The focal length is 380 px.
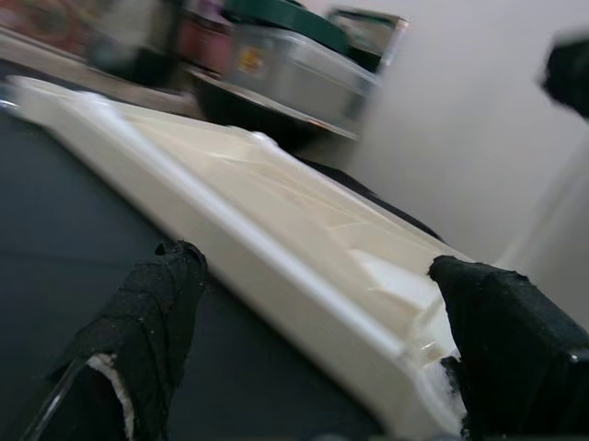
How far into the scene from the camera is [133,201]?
11.29 inches

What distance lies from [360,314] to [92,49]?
919 mm

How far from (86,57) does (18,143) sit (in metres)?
0.659

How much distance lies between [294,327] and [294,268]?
3.3cm

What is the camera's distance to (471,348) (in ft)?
0.276

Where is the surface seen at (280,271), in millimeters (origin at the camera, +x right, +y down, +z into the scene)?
(-10, 30, 218)

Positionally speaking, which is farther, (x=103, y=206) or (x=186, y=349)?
(x=103, y=206)

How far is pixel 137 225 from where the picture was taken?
26.2cm

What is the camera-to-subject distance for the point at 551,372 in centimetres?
6.2

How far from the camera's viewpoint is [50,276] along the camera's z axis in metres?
0.186

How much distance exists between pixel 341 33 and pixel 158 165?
677 mm

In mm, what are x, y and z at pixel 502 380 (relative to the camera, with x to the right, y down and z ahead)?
(41, 32, 73)

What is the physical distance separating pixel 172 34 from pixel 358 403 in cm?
99.9

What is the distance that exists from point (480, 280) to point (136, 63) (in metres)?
0.996

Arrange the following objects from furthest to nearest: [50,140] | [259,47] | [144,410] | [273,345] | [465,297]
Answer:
[259,47] → [50,140] → [273,345] → [465,297] → [144,410]

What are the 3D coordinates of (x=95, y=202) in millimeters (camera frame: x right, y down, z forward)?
(-146, -13, 268)

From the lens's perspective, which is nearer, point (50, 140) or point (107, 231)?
point (107, 231)

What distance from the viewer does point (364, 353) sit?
192mm

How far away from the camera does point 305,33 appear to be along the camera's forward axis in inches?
30.17

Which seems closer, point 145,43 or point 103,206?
point 103,206

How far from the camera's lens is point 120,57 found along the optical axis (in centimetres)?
86.5

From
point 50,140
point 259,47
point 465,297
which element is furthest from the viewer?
point 259,47

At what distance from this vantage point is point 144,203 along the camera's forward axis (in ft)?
0.918
